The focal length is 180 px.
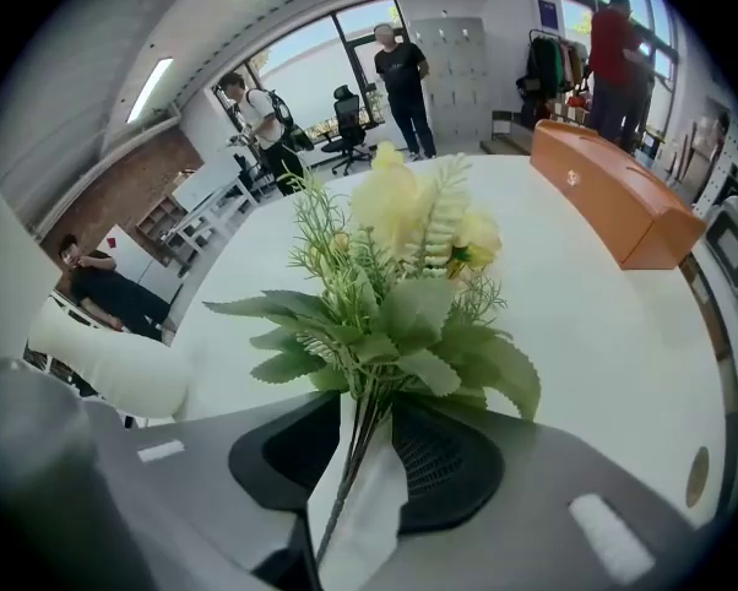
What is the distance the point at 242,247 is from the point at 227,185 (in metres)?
1.664

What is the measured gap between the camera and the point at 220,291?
25.3cm

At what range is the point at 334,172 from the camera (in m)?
2.536

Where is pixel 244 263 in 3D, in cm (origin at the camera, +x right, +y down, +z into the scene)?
(-20.7, -5.5, 27.3)

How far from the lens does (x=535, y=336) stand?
10.1 cm

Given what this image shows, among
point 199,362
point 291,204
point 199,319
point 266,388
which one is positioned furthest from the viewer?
point 291,204

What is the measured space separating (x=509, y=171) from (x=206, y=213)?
1.869m

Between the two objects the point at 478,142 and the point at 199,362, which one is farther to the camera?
the point at 478,142

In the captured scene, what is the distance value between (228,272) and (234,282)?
0.049 metres

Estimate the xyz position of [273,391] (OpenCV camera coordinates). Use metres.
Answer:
(-0.080, 0.081, 0.136)

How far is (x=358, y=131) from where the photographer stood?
2.008 meters

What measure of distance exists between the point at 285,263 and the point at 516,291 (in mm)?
253

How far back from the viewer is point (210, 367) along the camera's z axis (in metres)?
0.171

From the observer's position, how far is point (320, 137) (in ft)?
8.862

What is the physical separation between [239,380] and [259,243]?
0.238m

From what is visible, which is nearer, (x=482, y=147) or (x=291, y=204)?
(x=291, y=204)

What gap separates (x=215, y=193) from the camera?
122.7 centimetres

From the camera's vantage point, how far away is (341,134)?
220.9cm

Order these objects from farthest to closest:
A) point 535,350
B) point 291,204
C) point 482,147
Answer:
point 482,147 → point 291,204 → point 535,350

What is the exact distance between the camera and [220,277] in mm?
279

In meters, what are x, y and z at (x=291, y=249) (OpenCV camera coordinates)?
(-0.109, -0.065, 0.245)

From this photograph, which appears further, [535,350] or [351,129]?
[351,129]

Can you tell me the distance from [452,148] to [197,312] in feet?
9.747
